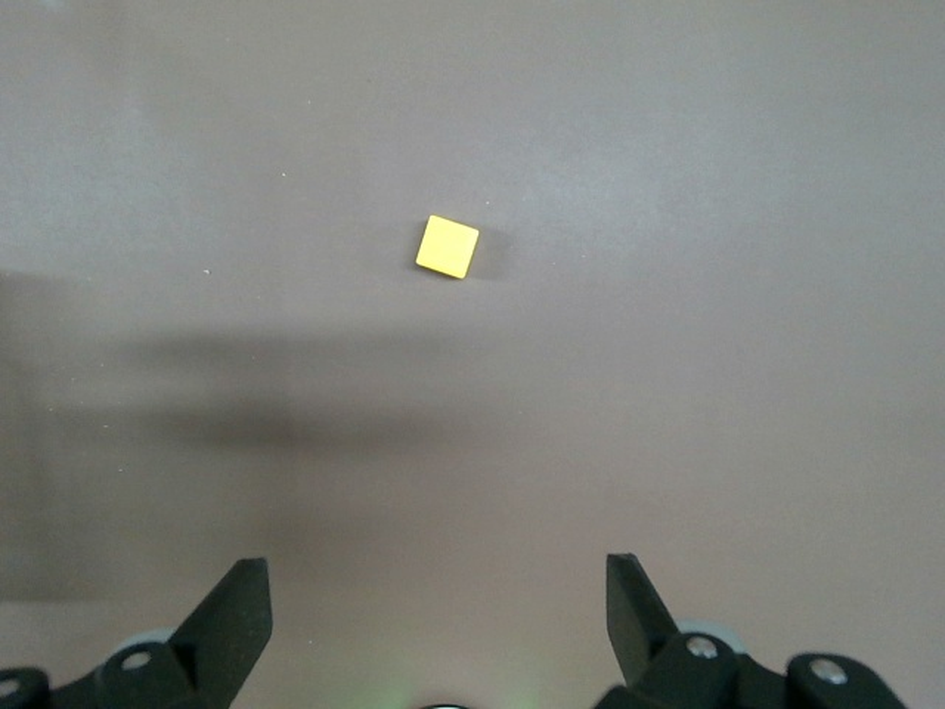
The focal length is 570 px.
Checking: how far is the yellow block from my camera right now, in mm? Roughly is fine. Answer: 576 mm
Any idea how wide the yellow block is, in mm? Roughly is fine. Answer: 52 mm
